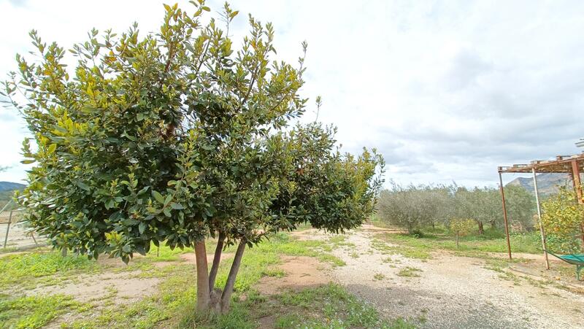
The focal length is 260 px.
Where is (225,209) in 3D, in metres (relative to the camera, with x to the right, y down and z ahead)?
(-0.73, 0.50, 2.89)

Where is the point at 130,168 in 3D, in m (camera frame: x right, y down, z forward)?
(-1.37, 0.04, 2.23)

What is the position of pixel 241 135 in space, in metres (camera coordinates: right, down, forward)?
(-0.54, -0.32, 2.86)

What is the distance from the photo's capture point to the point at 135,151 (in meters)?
2.41

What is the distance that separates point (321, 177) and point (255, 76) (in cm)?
202

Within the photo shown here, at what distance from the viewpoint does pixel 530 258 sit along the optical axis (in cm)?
995

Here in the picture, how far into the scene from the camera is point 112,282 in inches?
275

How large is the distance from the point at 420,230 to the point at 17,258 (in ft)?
67.9

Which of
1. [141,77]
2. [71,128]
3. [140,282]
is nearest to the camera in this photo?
[71,128]

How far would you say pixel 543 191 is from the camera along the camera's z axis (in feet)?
37.7

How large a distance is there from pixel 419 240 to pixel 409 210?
2.41 meters

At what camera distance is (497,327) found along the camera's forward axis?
442 centimetres

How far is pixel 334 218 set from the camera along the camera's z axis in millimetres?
4238

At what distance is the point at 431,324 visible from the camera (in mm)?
4531

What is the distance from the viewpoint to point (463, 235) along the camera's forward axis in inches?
650

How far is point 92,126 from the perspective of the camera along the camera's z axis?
2.10 meters

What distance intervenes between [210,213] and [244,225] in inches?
23.0

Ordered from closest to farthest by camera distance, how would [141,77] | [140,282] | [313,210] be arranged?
[141,77] < [313,210] < [140,282]

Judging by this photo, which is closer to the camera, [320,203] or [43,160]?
[43,160]

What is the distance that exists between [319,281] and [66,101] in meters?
6.52

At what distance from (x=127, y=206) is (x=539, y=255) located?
1440cm

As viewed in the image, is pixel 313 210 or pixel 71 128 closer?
pixel 71 128

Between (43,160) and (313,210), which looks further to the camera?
(313,210)
